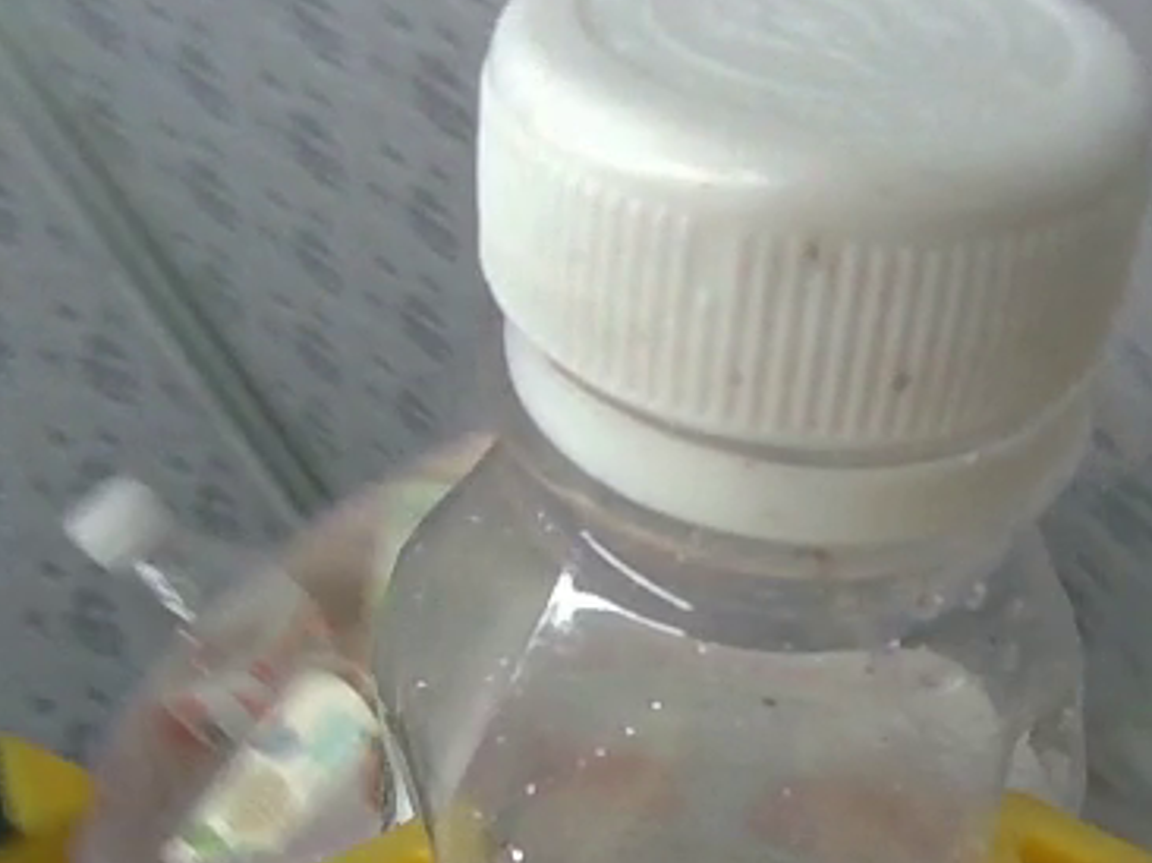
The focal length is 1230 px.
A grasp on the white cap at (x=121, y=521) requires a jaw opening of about 31mm.
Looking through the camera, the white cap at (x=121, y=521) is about 456mm away.
